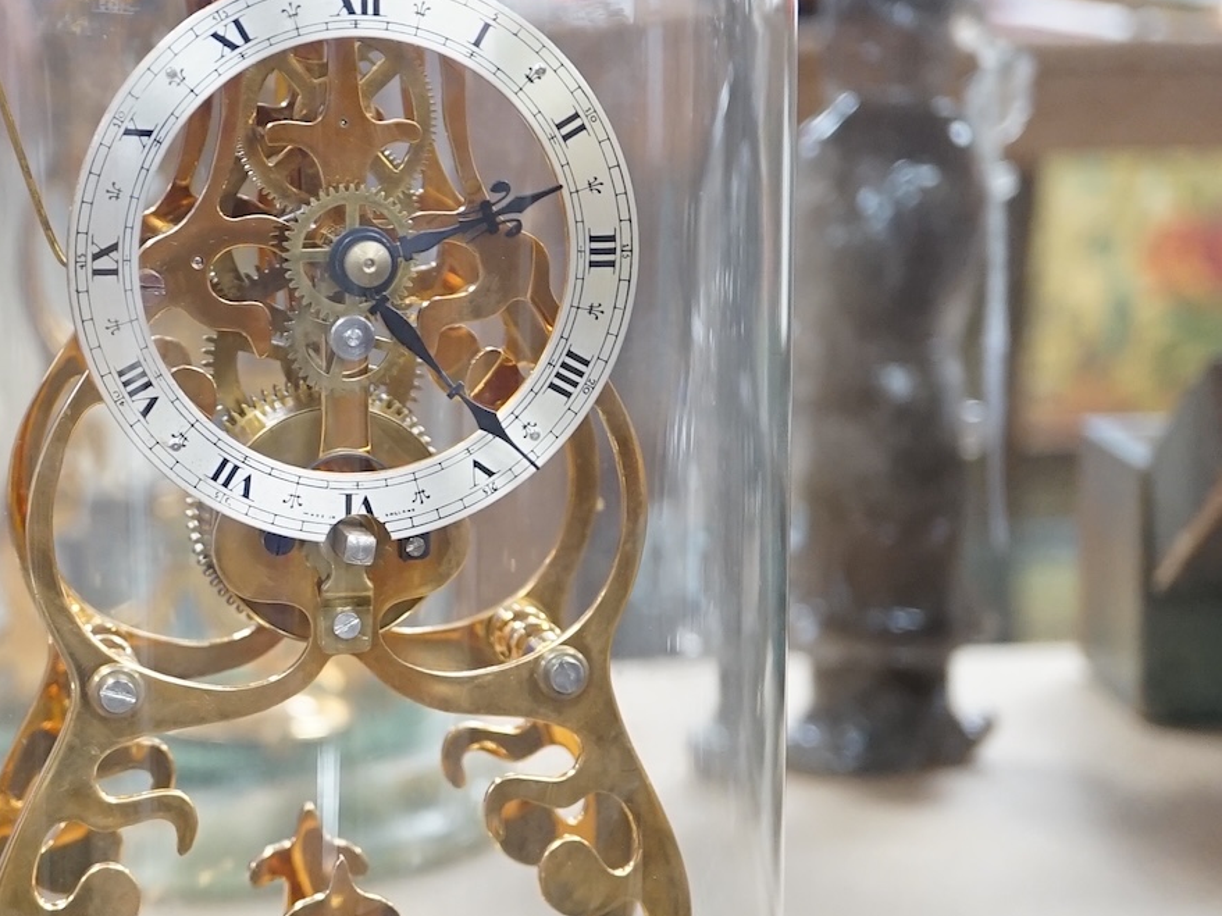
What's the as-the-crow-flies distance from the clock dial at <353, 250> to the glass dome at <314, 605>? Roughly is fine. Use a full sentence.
In the real scene, the clock dial at <353, 250> and the glass dome at <314, 605> are separated by 0.06 meters, point to point.
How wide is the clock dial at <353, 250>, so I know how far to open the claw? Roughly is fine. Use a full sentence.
A gripper closing on the clock dial at <353, 250> needs an opening of about 0.10 meters.
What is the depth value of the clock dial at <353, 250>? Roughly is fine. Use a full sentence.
Along the camera's viewing axis, the clock dial at <353, 250> is 0.67 meters out.
